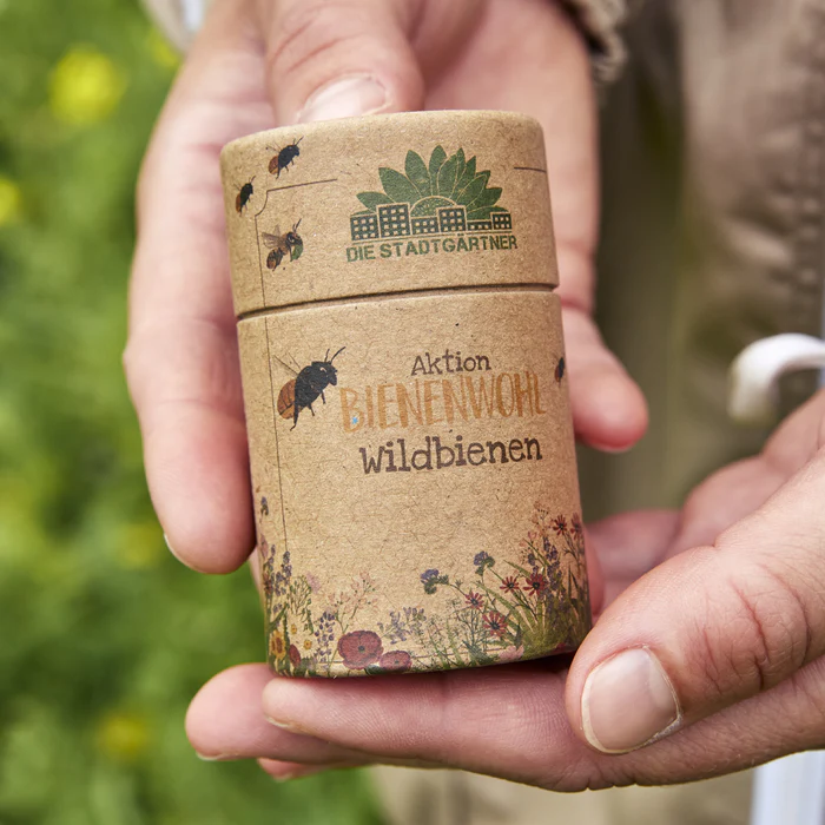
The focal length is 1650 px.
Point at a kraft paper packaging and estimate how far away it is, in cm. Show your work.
Location: (406, 395)
Edges: (377, 117), (434, 668)
Apparent span = sqrt((434 - 377)^2 + (668 - 117)^2) = 554 px
Real span: about 9.2 cm
Depth = focal length * real span / apparent span = 1650 * 9.2 / 554 = 27.4 cm
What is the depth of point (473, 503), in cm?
27.3
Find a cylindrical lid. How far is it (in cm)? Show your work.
Location: (387, 208)
Edges: (226, 222), (549, 196)
Apparent span = sqrt((549 - 226)^2 + (222 - 196)^2) = 324 px
Real span: about 5.4 cm
Depth = focal length * real span / apparent span = 1650 * 5.4 / 324 = 27.5 cm
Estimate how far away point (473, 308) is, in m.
0.274
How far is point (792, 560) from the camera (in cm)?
25.5
